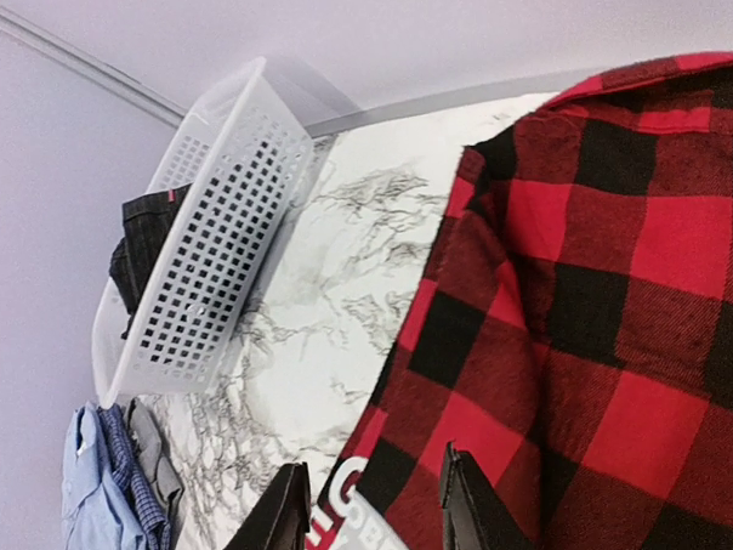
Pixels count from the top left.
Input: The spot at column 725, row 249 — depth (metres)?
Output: 0.115 metres
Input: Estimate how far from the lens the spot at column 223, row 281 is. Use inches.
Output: 14.1 inches
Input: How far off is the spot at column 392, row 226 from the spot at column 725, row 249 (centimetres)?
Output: 20.9 centimetres
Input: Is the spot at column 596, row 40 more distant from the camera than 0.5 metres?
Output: No
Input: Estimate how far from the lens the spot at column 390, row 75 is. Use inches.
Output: 12.8 inches
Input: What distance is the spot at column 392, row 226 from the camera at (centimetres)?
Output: 28.7 centimetres
